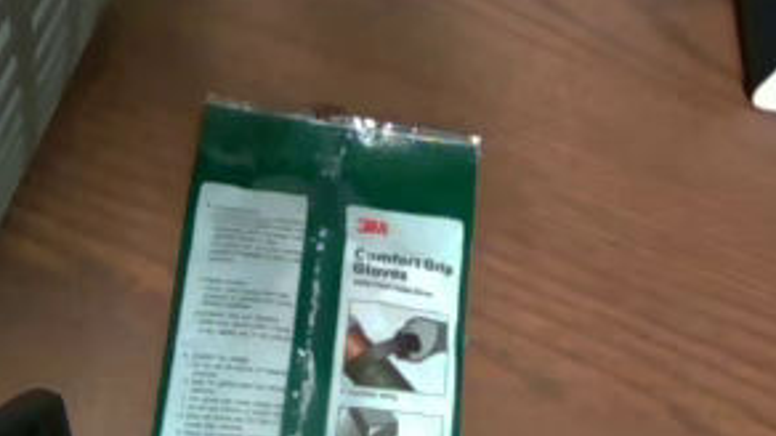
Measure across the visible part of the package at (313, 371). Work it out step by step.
Actual size ≈ 13.8 cm
Edges: (168, 354), (461, 390)
Size in the image = √((461 − 168)² + (390 − 354)²) = 295 px
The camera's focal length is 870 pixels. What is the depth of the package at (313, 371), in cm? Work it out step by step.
Depth = focal length × actual size ÷ size in the image = 870 × 13.8 ÷ 295 = 40.7 cm
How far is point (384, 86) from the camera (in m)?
0.465
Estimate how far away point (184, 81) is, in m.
0.434
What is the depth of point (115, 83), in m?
0.423
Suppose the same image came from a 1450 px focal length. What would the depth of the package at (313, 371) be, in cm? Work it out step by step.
Depth = focal length × actual size ÷ size in the image = 1450 × 13.8 ÷ 295 = 67.8 cm
